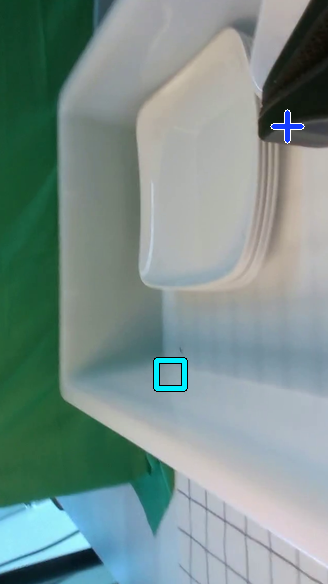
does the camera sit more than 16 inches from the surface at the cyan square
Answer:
yes
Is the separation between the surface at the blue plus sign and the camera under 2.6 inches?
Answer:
no
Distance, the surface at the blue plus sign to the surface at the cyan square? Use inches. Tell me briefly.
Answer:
Roughly 17.1 inches in a straight line.
